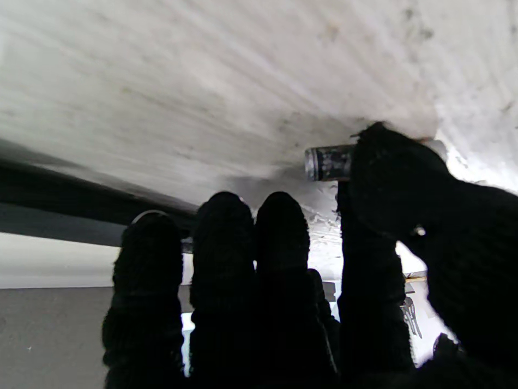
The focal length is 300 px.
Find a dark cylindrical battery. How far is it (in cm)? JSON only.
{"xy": [328, 163], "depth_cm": 8.8}
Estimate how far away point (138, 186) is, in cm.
10.6
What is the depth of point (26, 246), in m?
0.181
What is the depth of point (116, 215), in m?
0.108
